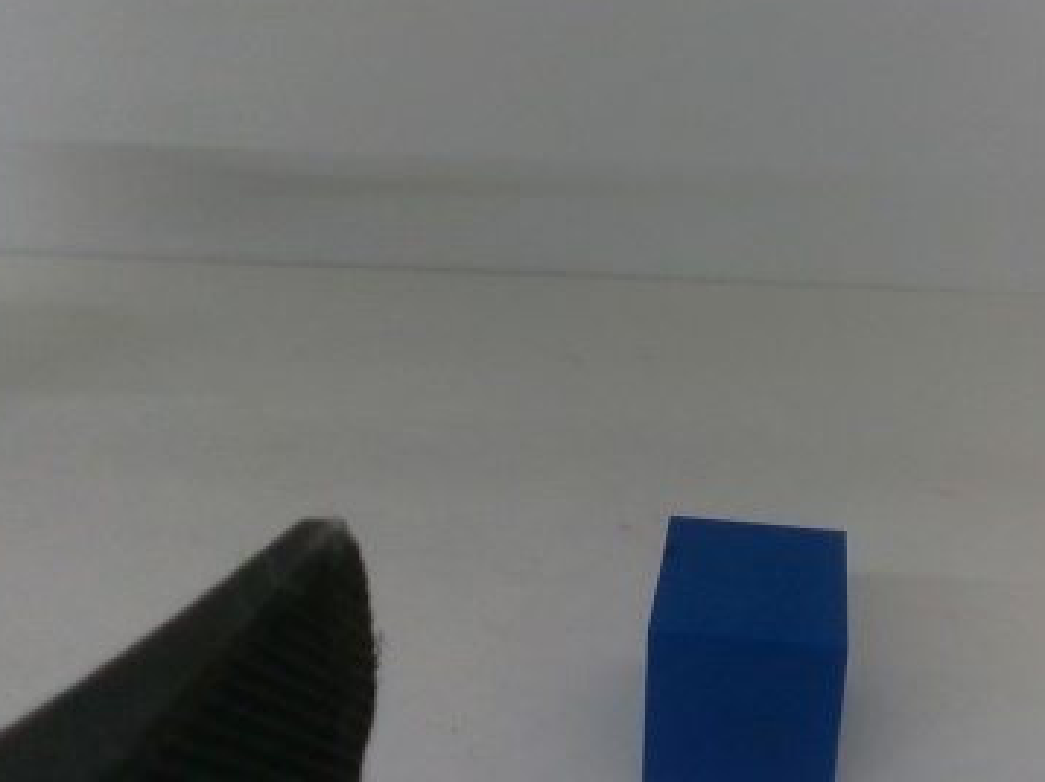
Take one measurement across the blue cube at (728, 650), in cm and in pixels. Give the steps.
Physical span: about 4.9 cm
Edges: (646, 648), (844, 654)
Span in the image = sqrt((844 - 646)^2 + (654 - 648)^2) = 198 px
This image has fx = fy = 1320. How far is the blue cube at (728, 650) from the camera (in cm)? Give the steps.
Depth = focal length * physical span / span in the image = 1320 * 4.9 / 198 = 32.7 cm
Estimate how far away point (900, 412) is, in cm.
54.6
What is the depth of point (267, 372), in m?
0.558
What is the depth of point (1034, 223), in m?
0.652
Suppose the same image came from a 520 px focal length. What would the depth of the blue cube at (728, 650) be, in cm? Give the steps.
Depth = focal length * physical span / span in the image = 520 * 4.9 / 198 = 12.9 cm
